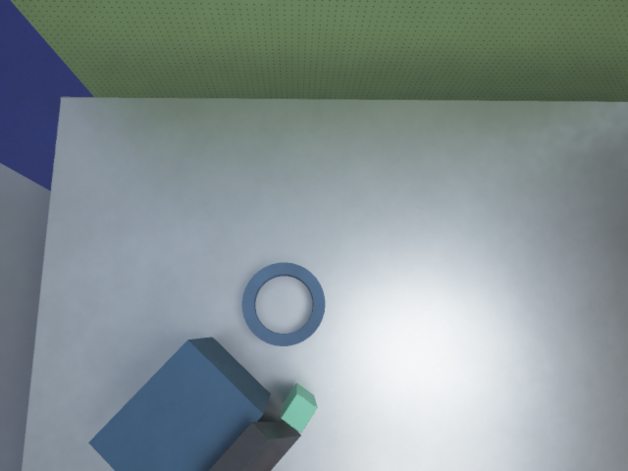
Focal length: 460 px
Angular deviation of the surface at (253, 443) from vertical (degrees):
74
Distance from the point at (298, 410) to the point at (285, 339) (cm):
10
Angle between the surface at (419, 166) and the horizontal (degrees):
0
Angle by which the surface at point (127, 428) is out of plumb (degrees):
90
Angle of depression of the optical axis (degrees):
78
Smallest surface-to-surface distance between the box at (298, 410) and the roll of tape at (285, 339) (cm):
5
